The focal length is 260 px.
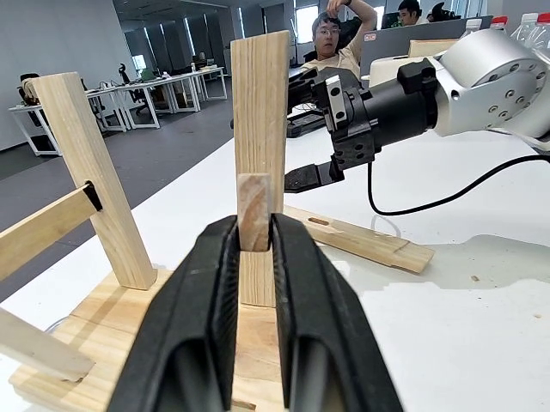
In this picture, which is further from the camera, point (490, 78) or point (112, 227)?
point (112, 227)

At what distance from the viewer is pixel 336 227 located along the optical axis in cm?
33.3

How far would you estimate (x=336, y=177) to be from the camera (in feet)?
0.894

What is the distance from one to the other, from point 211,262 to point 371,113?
0.196m

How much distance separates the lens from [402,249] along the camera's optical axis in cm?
28.9

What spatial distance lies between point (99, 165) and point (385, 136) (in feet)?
0.814

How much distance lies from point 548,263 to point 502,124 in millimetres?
169

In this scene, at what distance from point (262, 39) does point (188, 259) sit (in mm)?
147

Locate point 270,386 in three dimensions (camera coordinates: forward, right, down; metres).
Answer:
(0.198, 0.000, 0.130)

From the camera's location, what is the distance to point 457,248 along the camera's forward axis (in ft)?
1.000

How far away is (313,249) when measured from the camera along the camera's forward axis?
2.90 inches

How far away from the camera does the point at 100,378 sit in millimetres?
210

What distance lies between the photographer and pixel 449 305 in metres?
0.244

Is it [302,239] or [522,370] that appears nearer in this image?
[302,239]

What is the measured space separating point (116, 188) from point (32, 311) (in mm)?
210

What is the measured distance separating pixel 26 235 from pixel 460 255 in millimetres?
407

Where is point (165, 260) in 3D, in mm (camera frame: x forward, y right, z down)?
(364, -147, 64)

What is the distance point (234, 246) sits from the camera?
8.4cm

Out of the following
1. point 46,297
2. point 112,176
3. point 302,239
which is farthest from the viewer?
point 46,297

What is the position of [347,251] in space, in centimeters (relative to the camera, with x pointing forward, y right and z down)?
(32.5, 9.6, 4.6)

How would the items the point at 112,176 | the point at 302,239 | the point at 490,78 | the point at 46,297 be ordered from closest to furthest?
the point at 302,239, the point at 490,78, the point at 112,176, the point at 46,297

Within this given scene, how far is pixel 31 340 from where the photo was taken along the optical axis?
17.6cm

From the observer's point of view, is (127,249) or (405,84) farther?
(127,249)
